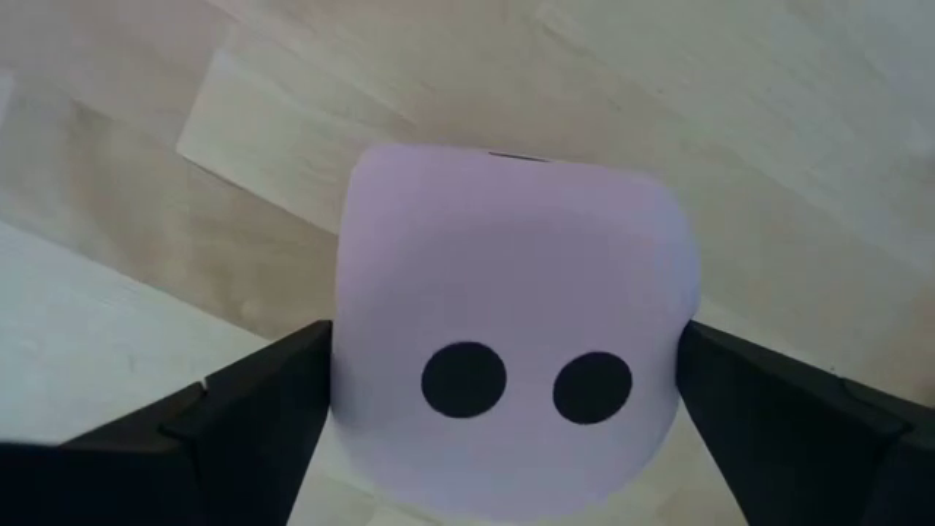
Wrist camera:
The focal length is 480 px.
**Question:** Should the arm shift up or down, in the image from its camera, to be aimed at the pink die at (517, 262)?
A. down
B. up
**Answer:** B

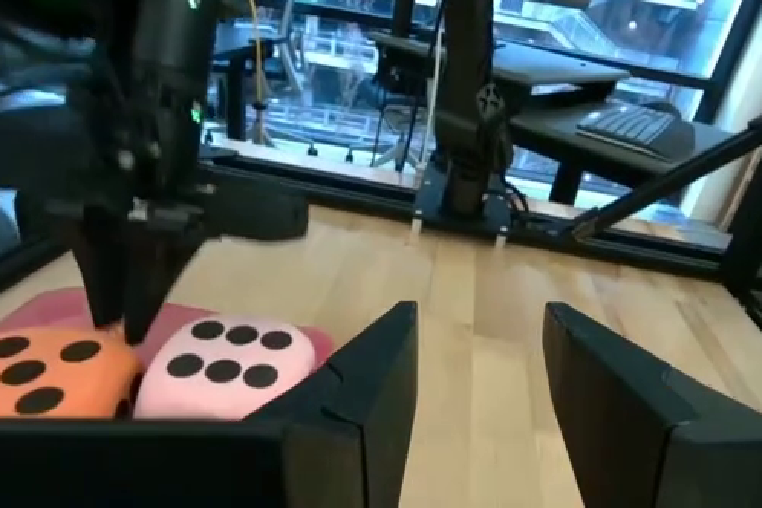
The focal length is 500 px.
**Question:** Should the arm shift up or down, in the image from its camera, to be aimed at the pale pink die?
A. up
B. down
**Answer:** B

